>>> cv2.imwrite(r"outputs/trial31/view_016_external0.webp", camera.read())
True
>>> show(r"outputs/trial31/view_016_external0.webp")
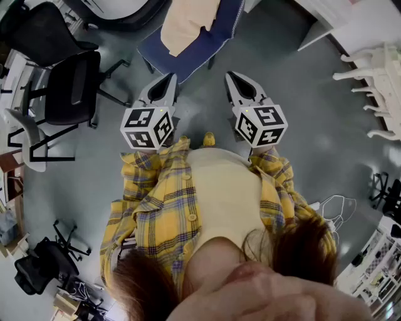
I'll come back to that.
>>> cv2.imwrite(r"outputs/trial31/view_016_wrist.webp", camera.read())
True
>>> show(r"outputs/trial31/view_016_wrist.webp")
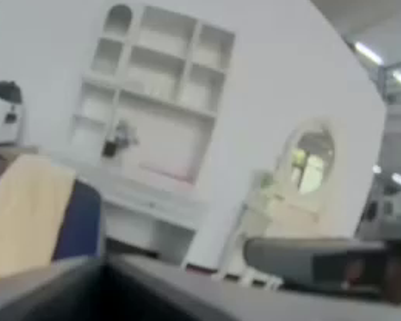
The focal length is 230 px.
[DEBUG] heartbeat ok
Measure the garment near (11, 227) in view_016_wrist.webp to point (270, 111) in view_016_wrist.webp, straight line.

1.91 m

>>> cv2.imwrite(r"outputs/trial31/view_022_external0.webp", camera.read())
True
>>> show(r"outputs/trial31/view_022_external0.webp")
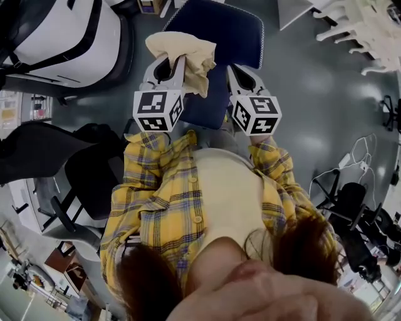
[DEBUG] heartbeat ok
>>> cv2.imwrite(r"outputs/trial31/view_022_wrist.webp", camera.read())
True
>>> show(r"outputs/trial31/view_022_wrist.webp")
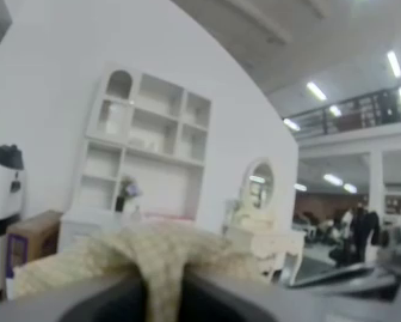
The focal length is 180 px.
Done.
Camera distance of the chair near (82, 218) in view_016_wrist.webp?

I'd estimate 0.53 m.

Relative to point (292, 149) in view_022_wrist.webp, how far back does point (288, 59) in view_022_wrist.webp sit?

2.45 m behind.

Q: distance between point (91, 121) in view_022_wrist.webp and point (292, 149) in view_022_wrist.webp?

It's about 2.73 m.

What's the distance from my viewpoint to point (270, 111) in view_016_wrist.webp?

Estimated at 1.95 m.

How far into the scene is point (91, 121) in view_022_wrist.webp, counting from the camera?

Roughly 1.06 m.

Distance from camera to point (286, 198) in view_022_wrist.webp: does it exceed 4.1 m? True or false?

False.

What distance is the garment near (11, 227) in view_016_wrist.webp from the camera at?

The camera is 0.45 m from the garment near (11, 227) in view_016_wrist.webp.

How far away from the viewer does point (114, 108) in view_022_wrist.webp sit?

Close to 1.21 m.

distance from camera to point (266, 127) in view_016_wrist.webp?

Its depth is about 1.95 m.

